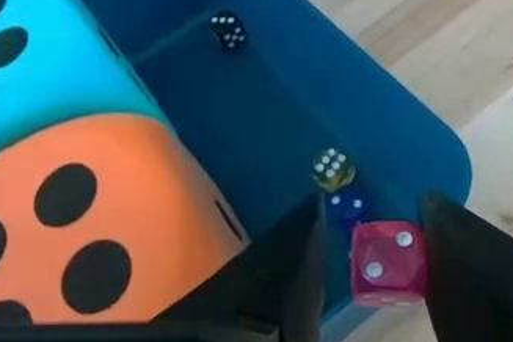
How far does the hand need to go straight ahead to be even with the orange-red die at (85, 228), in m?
0.013 metres
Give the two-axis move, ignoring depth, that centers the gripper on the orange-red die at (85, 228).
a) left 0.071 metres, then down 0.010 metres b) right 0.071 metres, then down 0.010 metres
a
